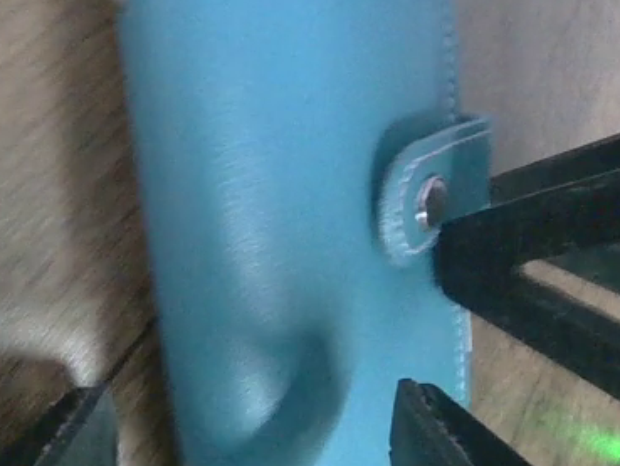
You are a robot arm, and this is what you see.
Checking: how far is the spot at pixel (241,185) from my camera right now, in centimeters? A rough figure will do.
9 cm from the camera.
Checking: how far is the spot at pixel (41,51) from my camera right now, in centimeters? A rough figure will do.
9 cm from the camera.
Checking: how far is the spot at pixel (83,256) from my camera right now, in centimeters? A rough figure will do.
9 cm from the camera.
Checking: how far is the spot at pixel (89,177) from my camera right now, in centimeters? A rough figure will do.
9 cm from the camera.
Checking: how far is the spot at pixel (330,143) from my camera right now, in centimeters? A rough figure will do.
10 cm from the camera.
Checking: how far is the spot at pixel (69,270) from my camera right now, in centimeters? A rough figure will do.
9 cm from the camera.
